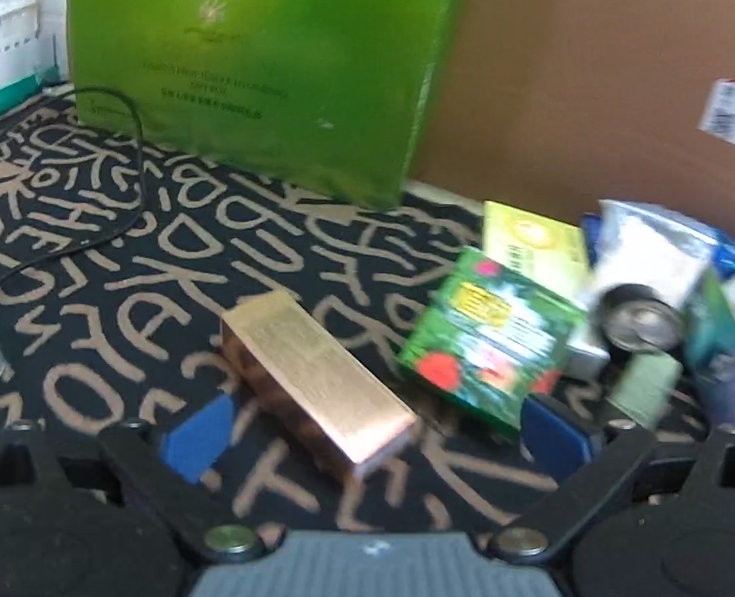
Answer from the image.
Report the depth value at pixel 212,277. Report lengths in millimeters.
Close to 244 millimeters.
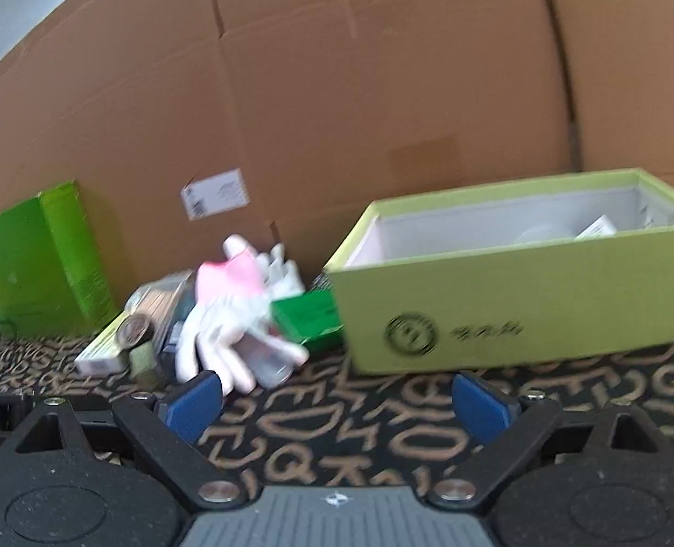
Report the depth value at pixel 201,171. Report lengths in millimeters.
Close to 433 millimeters.
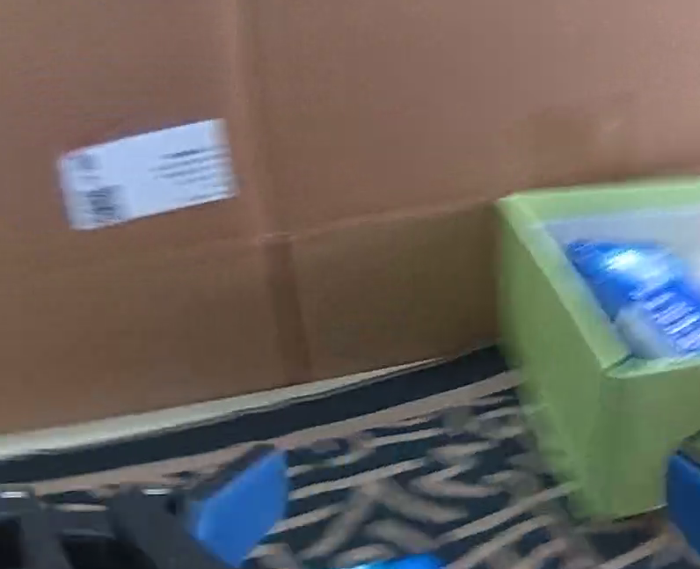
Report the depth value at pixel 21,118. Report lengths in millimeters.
Close to 295 millimeters.
